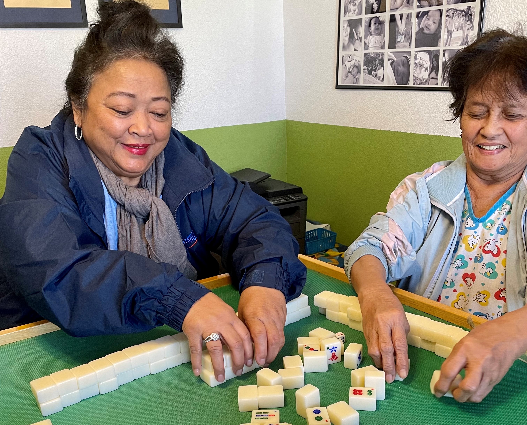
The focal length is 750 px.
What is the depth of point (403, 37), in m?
2.097
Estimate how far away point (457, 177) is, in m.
1.441
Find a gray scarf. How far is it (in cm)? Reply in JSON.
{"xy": [146, 217], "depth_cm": 145.9}
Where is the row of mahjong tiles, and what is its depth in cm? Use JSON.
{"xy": [133, 367], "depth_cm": 118.2}
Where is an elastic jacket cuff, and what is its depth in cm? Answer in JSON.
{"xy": [179, 302], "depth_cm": 122.5}
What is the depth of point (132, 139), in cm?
141.0
